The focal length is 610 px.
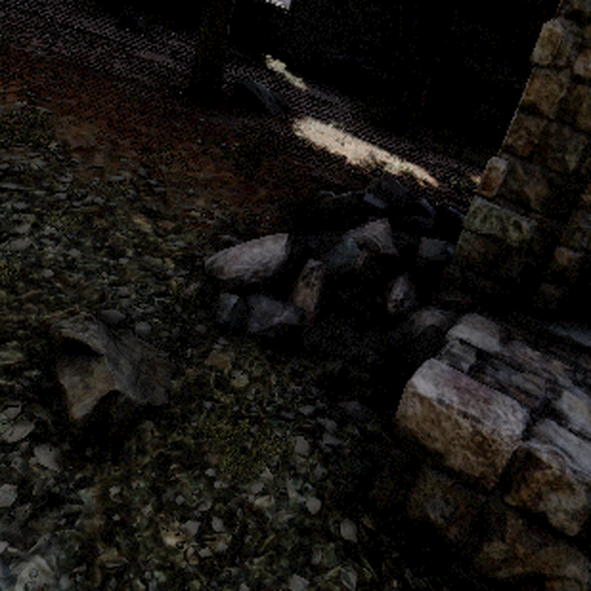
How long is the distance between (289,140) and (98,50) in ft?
14.9

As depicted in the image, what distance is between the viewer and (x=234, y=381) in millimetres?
5654

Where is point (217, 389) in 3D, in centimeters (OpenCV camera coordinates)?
(-68, 83, 554)

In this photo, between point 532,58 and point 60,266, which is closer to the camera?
point 532,58

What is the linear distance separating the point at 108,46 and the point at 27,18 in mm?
1675

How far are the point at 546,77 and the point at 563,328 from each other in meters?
2.43

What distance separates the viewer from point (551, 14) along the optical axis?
1717 cm

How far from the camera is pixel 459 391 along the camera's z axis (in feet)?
14.6

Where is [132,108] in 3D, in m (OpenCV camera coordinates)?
(-2.44, -2.86, 9.39)

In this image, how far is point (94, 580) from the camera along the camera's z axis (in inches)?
159

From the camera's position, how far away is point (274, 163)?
30.0ft

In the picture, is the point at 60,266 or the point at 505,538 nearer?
the point at 505,538

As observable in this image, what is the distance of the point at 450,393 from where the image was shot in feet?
14.3

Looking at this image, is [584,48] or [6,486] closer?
[6,486]

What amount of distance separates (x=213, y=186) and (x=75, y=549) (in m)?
5.08

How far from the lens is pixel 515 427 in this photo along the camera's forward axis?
4.21m

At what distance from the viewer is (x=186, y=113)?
32.3ft

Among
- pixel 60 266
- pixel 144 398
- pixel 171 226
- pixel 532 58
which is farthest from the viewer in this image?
pixel 171 226

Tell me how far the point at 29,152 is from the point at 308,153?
4.21m

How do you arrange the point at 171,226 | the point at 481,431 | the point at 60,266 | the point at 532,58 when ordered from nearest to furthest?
the point at 481,431, the point at 532,58, the point at 60,266, the point at 171,226

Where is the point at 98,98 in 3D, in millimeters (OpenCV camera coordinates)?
(-2932, -2979, 9332)

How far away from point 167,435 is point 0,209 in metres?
3.48

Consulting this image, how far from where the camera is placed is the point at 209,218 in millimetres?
7555
